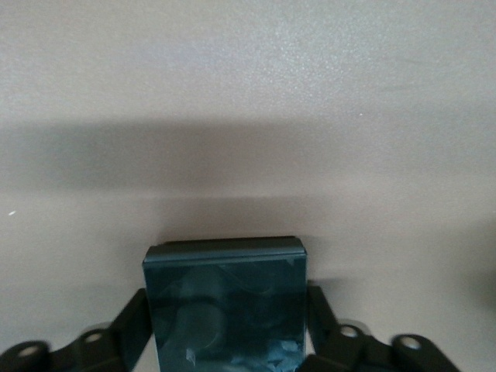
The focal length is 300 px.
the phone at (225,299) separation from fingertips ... 3.8 cm
